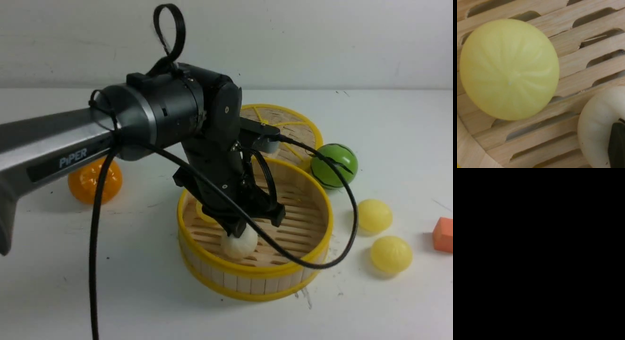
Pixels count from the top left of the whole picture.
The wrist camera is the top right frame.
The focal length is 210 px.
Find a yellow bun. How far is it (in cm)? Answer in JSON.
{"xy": [509, 68], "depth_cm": 10.0}
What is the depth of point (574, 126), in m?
0.15
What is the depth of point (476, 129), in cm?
14.0
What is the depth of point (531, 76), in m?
0.10
